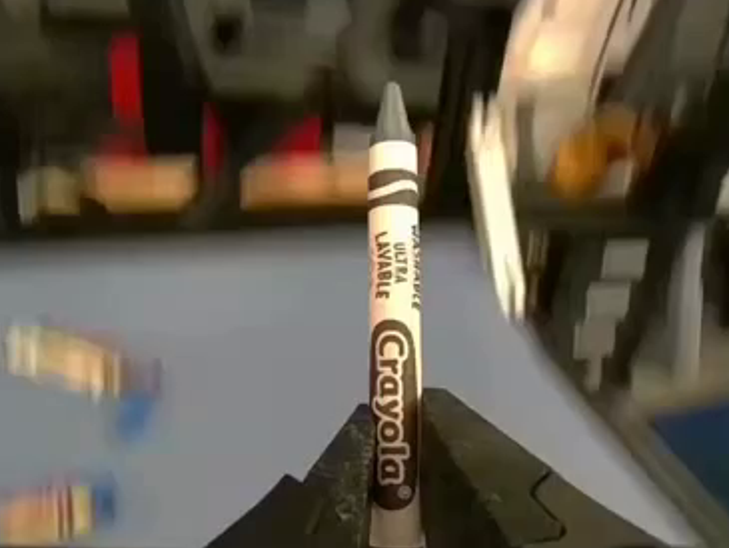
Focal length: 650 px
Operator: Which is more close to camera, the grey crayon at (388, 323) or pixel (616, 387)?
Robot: grey crayon at (388, 323)
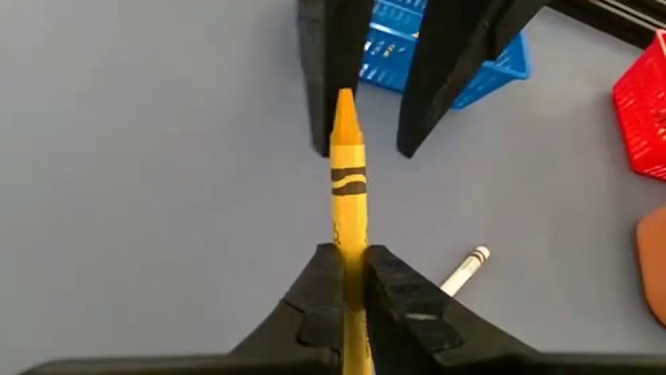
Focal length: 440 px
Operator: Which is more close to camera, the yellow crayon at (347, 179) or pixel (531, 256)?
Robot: yellow crayon at (347, 179)
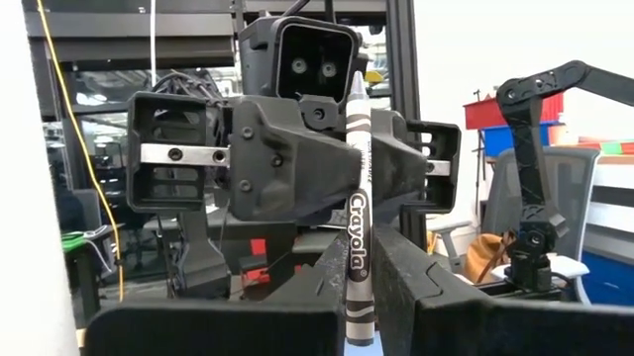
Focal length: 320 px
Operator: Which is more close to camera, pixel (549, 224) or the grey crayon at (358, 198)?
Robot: grey crayon at (358, 198)
